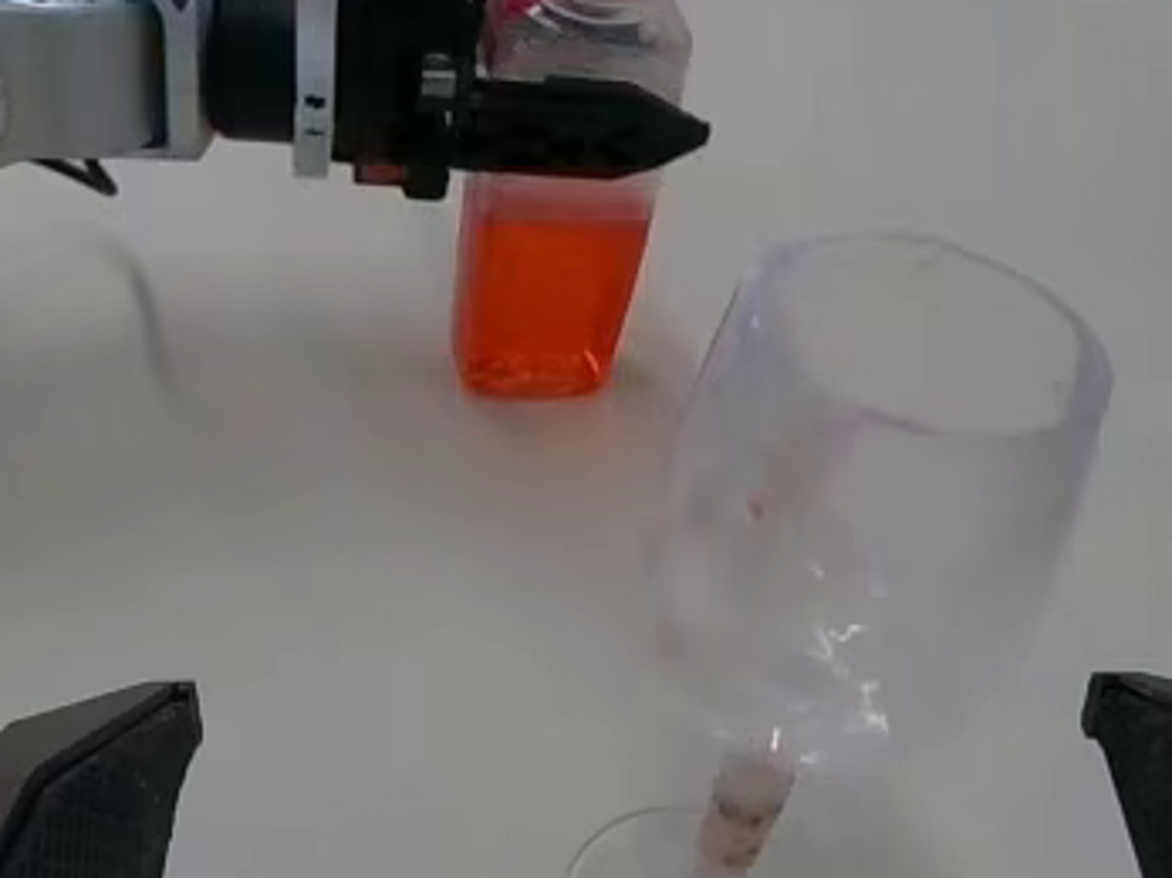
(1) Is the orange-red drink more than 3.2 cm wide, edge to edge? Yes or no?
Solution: yes
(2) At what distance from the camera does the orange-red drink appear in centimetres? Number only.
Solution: 43.0
